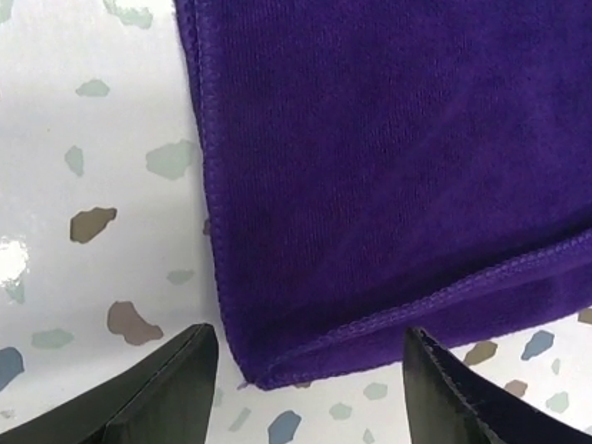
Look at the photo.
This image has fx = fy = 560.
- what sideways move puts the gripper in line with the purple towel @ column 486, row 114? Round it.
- Looks like 6 centimetres right.
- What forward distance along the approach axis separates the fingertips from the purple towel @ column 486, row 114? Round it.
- The purple towel @ column 486, row 114 is 9 centimetres ahead.
